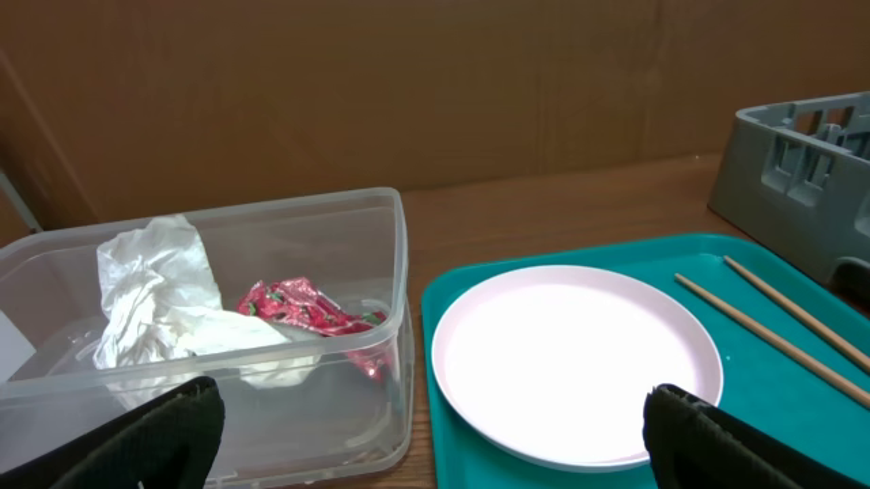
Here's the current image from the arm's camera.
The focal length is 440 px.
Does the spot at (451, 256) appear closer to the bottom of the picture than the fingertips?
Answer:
No.
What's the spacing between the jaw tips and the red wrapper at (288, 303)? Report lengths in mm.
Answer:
That's about 276 mm.
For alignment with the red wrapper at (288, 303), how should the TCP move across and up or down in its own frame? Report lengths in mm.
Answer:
Go 115 mm left and 121 mm down.
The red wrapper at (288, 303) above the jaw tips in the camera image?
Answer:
Yes.
